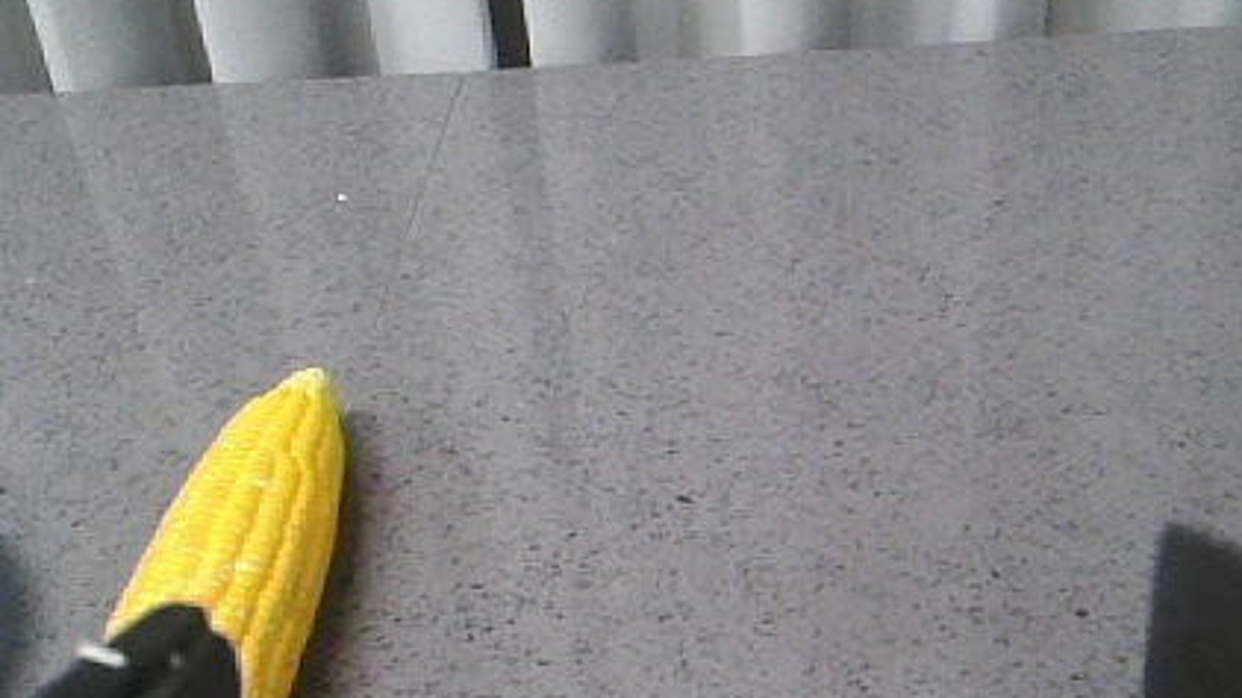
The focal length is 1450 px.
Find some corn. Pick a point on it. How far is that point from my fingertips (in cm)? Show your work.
Where the fingertips would meet: pixel (711, 696), depth: about 11.7 cm
Corn: pixel (242, 546), depth: about 39.2 cm
Forward = object depth - fingertip depth = 39.2 - 11.7 = 27.5 cm
Right of the fingertips: about -11.9 cm
Down from the fingertips: about 3.5 cm
Straight-line distance = sqrt(forward^2 + right^2 + down^2) = sqrt(27.5^2 + (-11.9)^2 + 3.5^2) = 30.2 cm
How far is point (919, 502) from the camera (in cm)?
45.9
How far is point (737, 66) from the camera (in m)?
0.762
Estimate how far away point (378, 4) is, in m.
0.779
